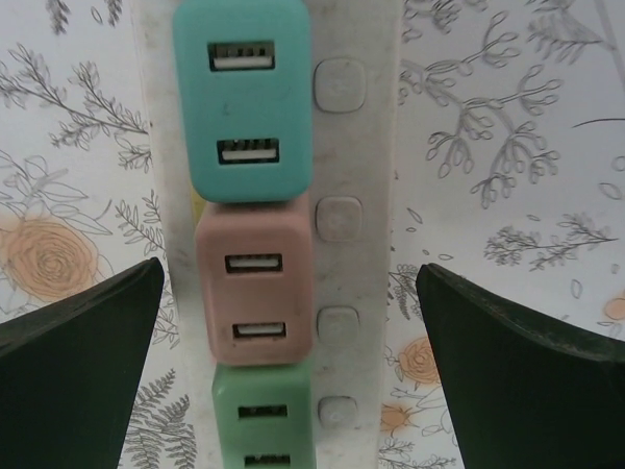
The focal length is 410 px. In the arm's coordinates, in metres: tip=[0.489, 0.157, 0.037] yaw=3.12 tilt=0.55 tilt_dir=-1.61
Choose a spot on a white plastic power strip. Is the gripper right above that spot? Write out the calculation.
White plastic power strip: at (359, 125)
Going straight down, the gripper lands at: (288, 269)
Offset right in the picture ≈ 0.022 m
Offset up in the picture ≈ 0.052 m
Picture right, in the arm's axes = (cos(yaw), sin(yaw)) = (cos(3.12), sin(3.12)) = (-1.000, 0.022)
Picture up, in the arm's axes = (-sin(yaw), cos(yaw)) = (-0.022, -1.000)
Move = offset right × picture right + offset up × picture up = 0.022 × (-1.000, 0.022) + 0.052 × (-0.022, -1.000) = (-0.023, -0.052) m
Goal = tip + move = (0.489, 0.157) + (-0.023, -0.052) = (0.466, 0.105) m
Distance to move = √((-0.023)² + (-0.052)²) = 0.057 m
Lined up (within 0.02 m)? 0.057 ≥ 0.02, so no
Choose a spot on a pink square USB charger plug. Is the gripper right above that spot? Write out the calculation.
Pink square USB charger plug: at (255, 292)
Going straight down, the gripper lands at: (288, 269)
Offset right in the picture ≈ -0.007 m
Offset up in the picture ≈ 0.020 m (measured parallel to the ground, though from here the point appears below the landing spot)
Picture right, in the arm's axes = (cos(yaw), sin(yaw)) = (cos(3.12), sin(3.12)) = (-1.000, 0.022)
Picture up, in the arm's axes = (-sin(yaw), cos(yaw)) = (-0.022, -1.000)
Move = offset right × picture right + offset up × picture up = -0.007 × (-1.000, 0.022) + 0.020 × (-0.022, -1.000) = (0.007, -0.020) m
Goal = tip + move = (0.489, 0.157) + (0.007, -0.020) = (0.496, 0.137) m
Distance to move = √(0.007² + (-0.020)²) = 0.021 m
Lined up (within 0.02 m)? 0.021 ≥ 0.02, so no
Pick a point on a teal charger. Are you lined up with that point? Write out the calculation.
Teal charger: at (242, 94)
Going straight down, the gripper lands at: (288, 269)
Offset right in the picture ≈ -0.009 m
Offset up in the picture ≈ 0.063 m
Picture right, in the arm's axes = (cos(yaw), sin(yaw)) = (cos(3.12), sin(3.12)) = (-1.000, 0.022)
Picture up, in the arm's axes = (-sin(yaw), cos(yaw)) = (-0.022, -1.000)
Move = offset right × picture right + offset up × picture up = -0.009 × (-1.000, 0.022) + 0.063 × (-0.022, -1.000) = (0.008, -0.063) m
Goal = tip + move = (0.489, 0.157) + (0.008, -0.063) = (0.497, 0.094) m
Distance to move = √(0.008² + (-0.063)²) = 0.064 m
Lined up (within 0.02 m)? 0.064 ≥ 0.02, so no
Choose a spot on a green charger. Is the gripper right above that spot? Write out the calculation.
Green charger: at (260, 417)
Going straight down, the gripper lands at: (288, 269)
Offset right in the picture ≈ -0.008 m
Offset up in the picture ≈ -0.017 m
Picture right, in the arm's axes = (cos(yaw), sin(yaw)) = (cos(3.12), sin(3.12)) = (-1.000, 0.022)
Picture up, in the arm's axes = (-sin(yaw), cos(yaw)) = (-0.022, -1.000)
Move = offset right × picture right + offset up × picture up = -0.008 × (-1.000, 0.022) + (-0.017) × (-0.022, -1.000) = (0.008, 0.017) m
Goal = tip + move = (0.489, 0.157) + (0.008, 0.017) = (0.497, 0.174) m
Distance to move = √(0.008² + 0.017²) = 0.019 m
Lined up (within 0.02 m)? 0.019 < 0.02, so yes
